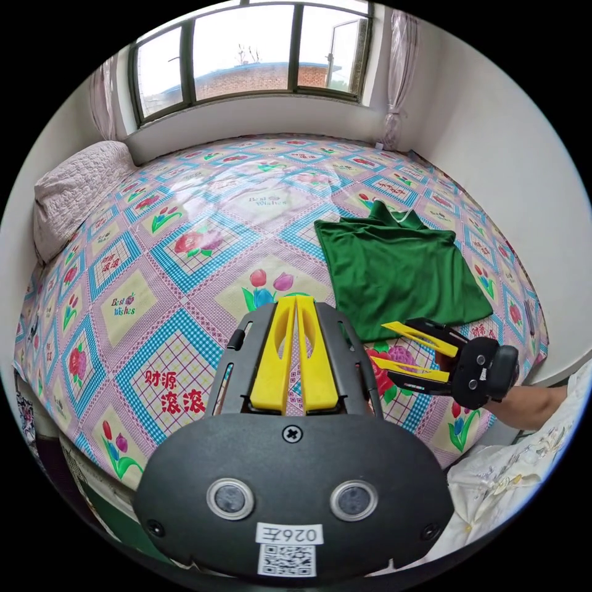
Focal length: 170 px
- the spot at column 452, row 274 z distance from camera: 401 mm.
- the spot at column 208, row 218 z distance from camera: 452 mm.
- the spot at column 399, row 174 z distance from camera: 795 mm.
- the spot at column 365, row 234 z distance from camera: 428 mm.
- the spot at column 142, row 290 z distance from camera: 326 mm.
